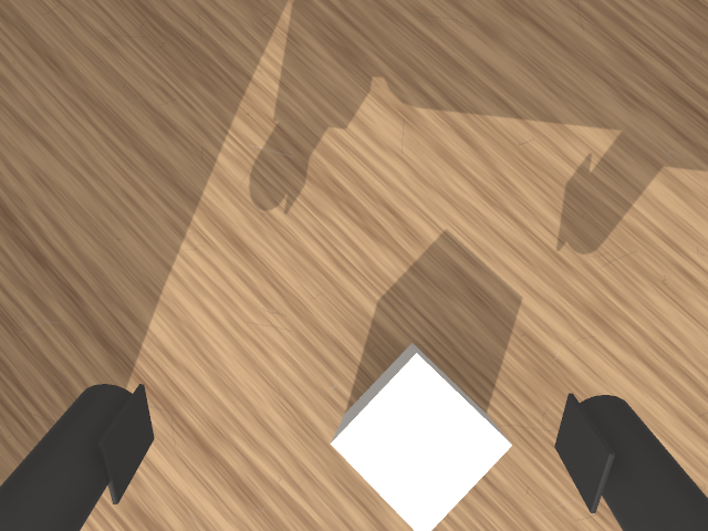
Of the spot at pixel (x=52, y=242) and the cube at (x=418, y=439), the one sitting further away is the spot at pixel (x=52, y=242).
A straight line from the spot at pixel (x=52, y=242) to the cube at (x=418, y=439) would be 14 centimetres long.
The distance between the lens and the spot at pixel (x=697, y=320) is 13 centimetres.
From the lens, the spot at pixel (x=596, y=216) is about 14 centimetres away.
Judging by eye, the spot at pixel (x=644, y=23) is 14 centimetres from the camera.
The camera sees the spot at pixel (x=116, y=334) at a depth of 15 centimetres.
Measured from the camera, the spot at pixel (x=705, y=191) is 14 centimetres away.
